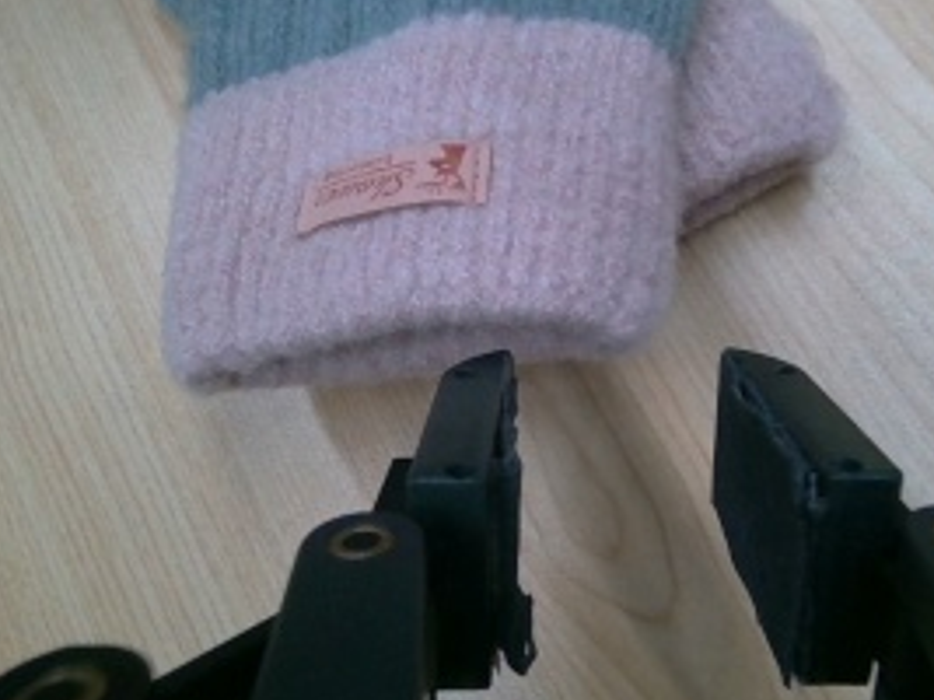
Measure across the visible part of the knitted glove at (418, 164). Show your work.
True size ≈ 8.0 cm
Opposite edges: (180, 164), (676, 164)
Size in pixels = 676 - 180 = 496 px
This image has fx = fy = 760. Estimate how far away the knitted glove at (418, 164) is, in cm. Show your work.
Depth = focal length × true size / size in pixels = 760 × 8.0 / 496 = 12.3 cm
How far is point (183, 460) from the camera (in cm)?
14.4
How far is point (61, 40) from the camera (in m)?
0.168
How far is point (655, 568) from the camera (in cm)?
13.0
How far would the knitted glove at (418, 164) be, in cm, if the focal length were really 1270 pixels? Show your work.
Depth = focal length × true size / size in pixels = 1270 × 8.0 / 496 = 20.5 cm
